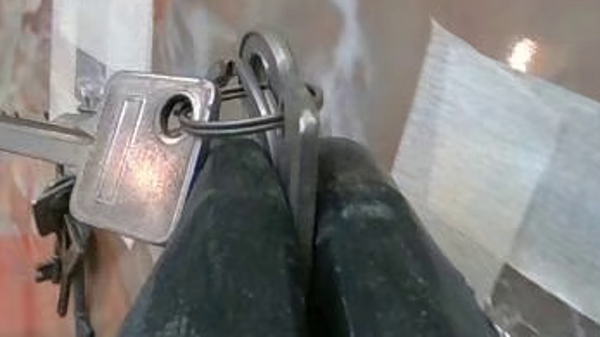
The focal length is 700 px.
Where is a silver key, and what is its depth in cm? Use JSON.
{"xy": [130, 192], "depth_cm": 10.9}
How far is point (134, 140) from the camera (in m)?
0.109
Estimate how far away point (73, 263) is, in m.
0.315
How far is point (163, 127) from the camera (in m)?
0.108
